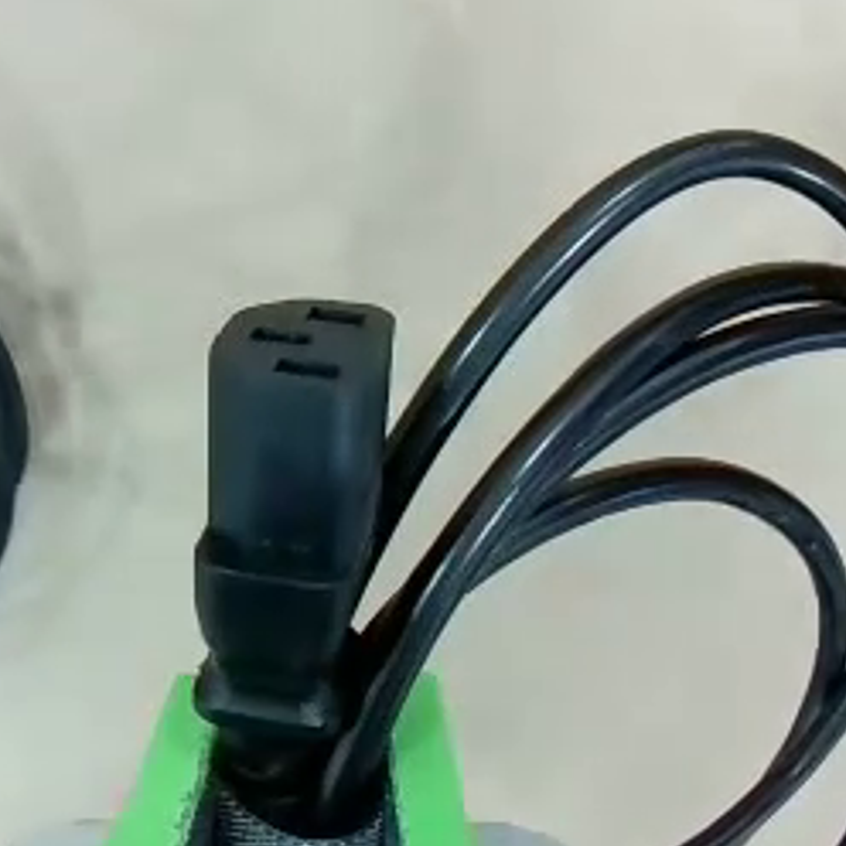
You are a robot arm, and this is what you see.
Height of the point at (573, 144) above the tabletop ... 0.0 in
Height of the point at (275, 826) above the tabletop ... 6.0 in
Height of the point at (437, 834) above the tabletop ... 6.8 in
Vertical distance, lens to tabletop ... 10.3 in
